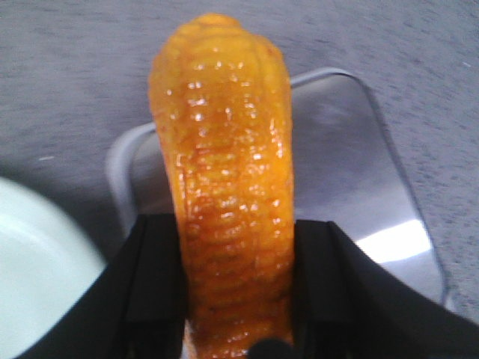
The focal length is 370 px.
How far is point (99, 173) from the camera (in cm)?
20.1
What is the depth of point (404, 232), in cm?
18.8
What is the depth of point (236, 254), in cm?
9.7
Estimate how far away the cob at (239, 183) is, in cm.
10.4
